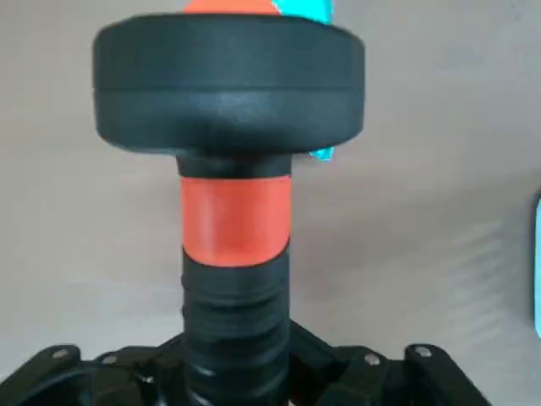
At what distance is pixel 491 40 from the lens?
248 mm

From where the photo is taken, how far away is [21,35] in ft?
0.72

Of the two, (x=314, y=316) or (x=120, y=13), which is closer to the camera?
(x=120, y=13)

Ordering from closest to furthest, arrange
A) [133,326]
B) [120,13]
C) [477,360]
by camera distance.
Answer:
[120,13] < [133,326] < [477,360]

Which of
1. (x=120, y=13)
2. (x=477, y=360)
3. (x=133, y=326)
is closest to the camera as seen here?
(x=120, y=13)

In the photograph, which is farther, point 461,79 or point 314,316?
point 314,316

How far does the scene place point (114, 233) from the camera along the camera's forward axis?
0.26m

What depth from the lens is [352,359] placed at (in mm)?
98

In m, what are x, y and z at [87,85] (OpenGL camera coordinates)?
(-0.133, 0.087, -0.232)

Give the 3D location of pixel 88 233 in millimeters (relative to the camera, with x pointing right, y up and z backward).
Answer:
(-148, -21, -260)

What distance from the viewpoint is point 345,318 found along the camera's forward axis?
0.30 metres

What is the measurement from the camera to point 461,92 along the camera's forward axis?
257mm

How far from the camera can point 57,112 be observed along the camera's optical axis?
234 millimetres

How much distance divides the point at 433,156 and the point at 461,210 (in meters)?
0.06

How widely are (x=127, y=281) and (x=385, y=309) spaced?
232mm

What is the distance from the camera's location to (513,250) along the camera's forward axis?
300 millimetres

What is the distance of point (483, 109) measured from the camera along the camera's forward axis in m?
0.26

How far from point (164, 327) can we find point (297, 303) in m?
0.12

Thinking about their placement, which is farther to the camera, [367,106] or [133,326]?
[133,326]

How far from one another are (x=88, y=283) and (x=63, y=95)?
0.15 metres

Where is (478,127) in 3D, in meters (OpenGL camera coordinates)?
(0.168, 0.065, -0.266)

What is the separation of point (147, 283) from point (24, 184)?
0.12 m

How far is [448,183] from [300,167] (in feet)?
0.42
